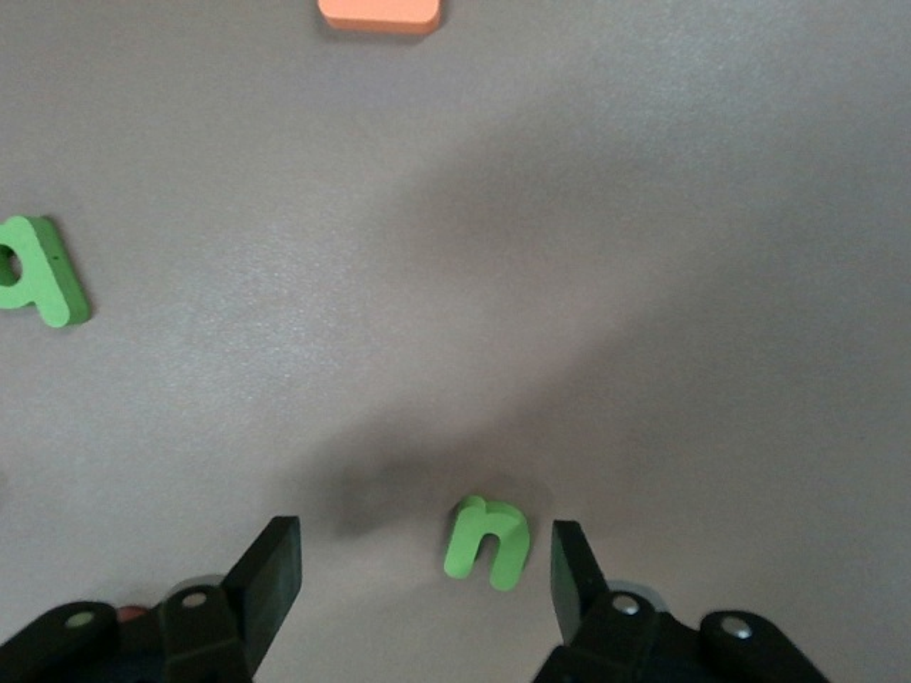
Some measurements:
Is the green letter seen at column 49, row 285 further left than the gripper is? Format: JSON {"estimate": true}
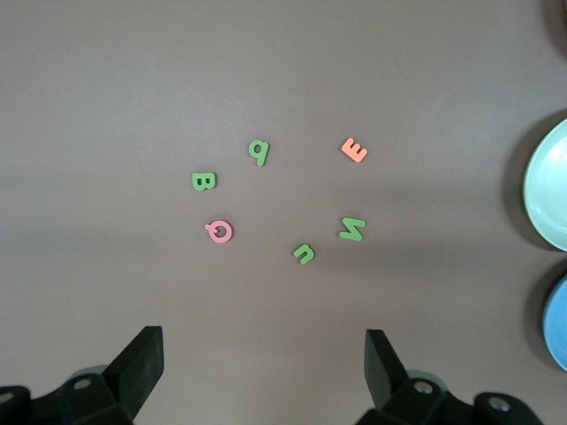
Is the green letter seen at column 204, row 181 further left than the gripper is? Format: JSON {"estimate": true}
